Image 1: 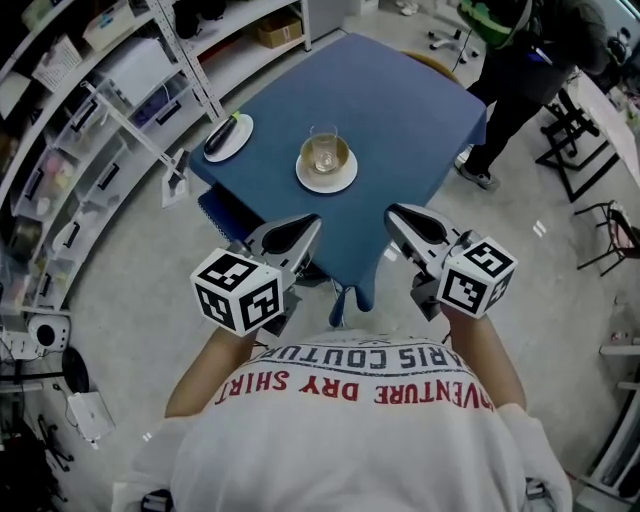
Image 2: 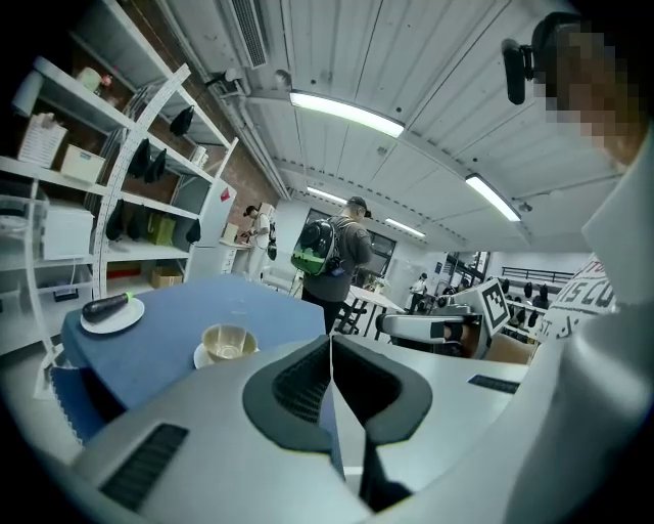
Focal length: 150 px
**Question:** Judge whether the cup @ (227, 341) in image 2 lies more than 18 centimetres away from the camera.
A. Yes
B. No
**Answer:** A. Yes

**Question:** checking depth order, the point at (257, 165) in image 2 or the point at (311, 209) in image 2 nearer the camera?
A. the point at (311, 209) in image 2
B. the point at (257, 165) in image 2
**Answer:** B. the point at (257, 165) in image 2

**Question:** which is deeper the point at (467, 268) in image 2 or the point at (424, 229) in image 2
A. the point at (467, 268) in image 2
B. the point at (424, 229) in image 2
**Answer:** A. the point at (467, 268) in image 2

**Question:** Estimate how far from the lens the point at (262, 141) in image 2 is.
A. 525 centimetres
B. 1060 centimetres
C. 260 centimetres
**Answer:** C. 260 centimetres

